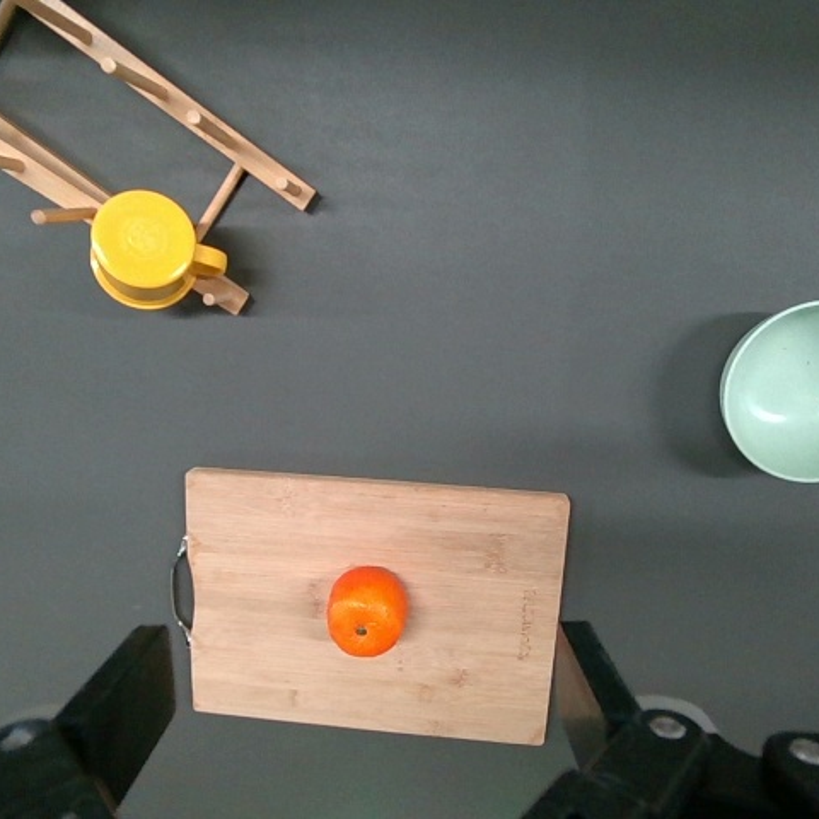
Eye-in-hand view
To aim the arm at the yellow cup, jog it 167 millimeters to the left and 145 millimeters up.
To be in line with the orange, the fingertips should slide 24 millimeters to the left.
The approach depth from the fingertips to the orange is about 359 millimeters.
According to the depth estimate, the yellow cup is 447 millimeters from the camera.
